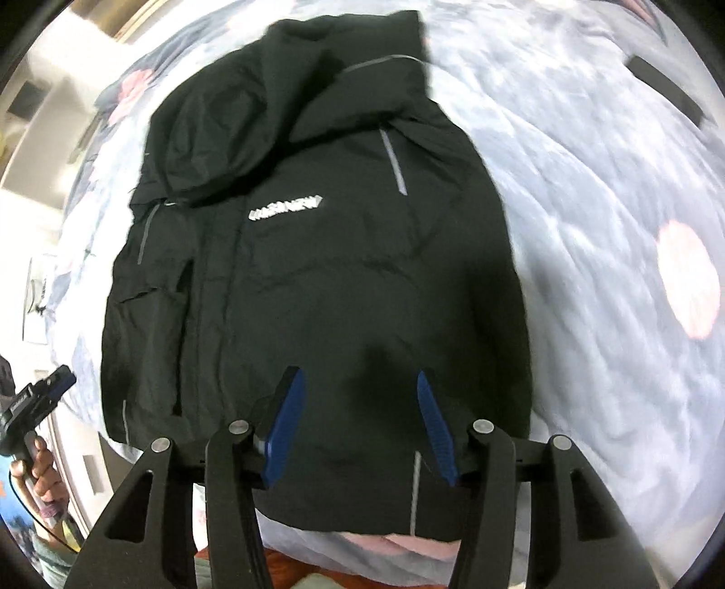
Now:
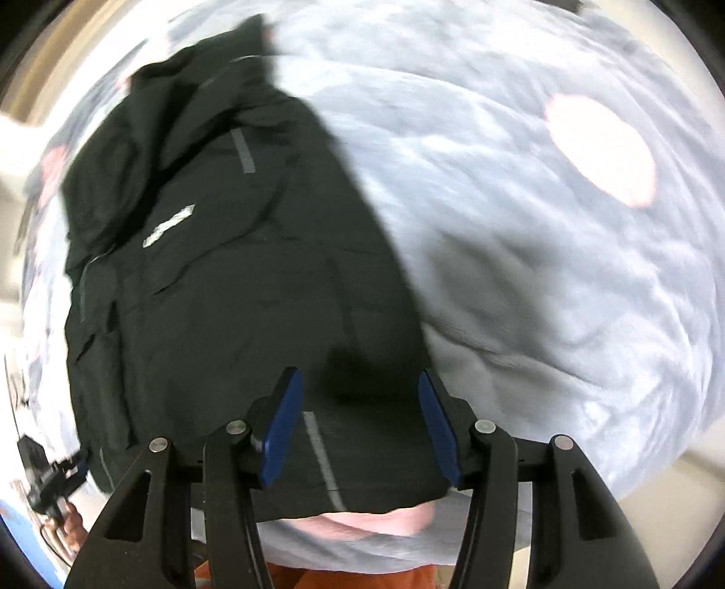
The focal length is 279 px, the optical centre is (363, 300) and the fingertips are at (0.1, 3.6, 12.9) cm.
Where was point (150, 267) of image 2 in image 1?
[253, 245]
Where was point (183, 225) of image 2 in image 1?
[306, 215]
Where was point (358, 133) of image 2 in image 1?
[517, 198]
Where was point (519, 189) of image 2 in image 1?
[625, 304]
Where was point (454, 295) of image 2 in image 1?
[553, 379]
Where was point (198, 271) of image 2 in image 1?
[324, 278]
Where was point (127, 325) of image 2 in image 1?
[203, 293]
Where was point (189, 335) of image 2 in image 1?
[297, 340]
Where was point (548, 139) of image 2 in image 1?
[655, 261]
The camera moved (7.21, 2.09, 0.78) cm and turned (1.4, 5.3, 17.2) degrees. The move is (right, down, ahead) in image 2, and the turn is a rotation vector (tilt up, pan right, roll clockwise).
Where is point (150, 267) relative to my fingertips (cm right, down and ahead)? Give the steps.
Same point in image 1: (253, 245)
Lens distortion: too large to triangulate
Estimated depth ≈ 18.8 cm
Right of the camera ≈ -18.4 cm
Down from the camera ≈ -2.8 cm
Offset = (right, down, depth) − fingertips = (-18.4, -2.8, 18.8) − (0.1, 3.6, 12.9) = (-18.5, -6.4, 5.9) cm
If I closed now, would that point be between the fingertips? no
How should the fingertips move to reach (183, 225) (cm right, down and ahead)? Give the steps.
Same point in image 1: (306, 215)
Lens distortion: too large to triangulate
Estimated depth ≈ 18.2 cm
Right of the camera ≈ -14.2 cm
Down from the camera ≈ -5.9 cm
Offset = (right, down, depth) − fingertips = (-14.2, -5.9, 18.2) − (0.1, 3.6, 12.9) = (-14.3, -9.5, 5.3) cm
If I closed now, would that point be between the fingertips? no
